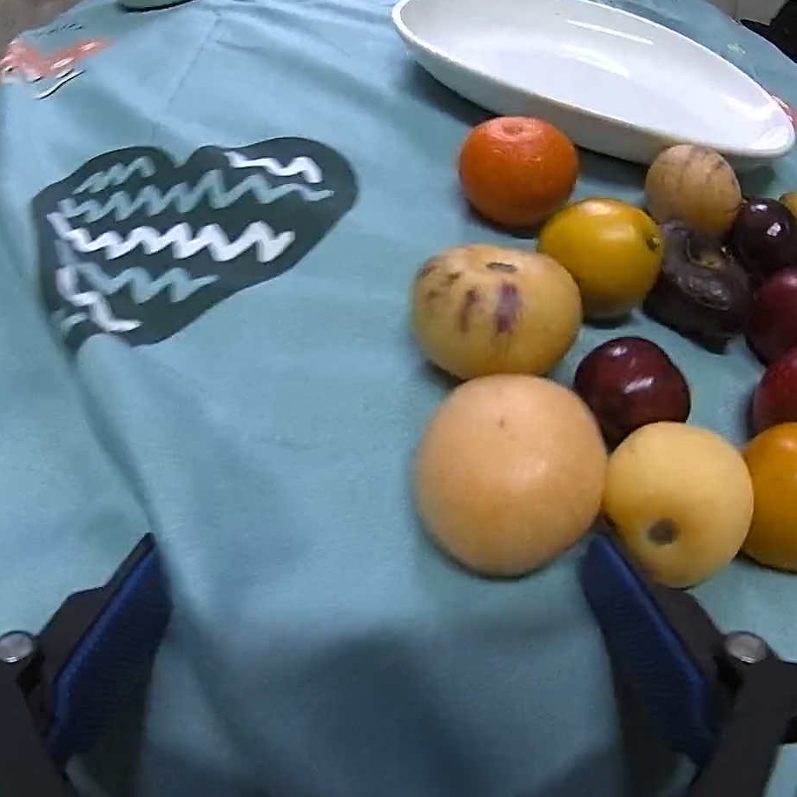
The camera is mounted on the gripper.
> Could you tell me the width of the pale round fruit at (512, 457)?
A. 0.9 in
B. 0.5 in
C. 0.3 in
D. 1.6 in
D.
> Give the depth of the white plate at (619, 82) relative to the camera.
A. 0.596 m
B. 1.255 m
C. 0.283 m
C.
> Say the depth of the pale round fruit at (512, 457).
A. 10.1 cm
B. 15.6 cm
A.
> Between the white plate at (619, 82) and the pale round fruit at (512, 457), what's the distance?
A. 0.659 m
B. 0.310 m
B.
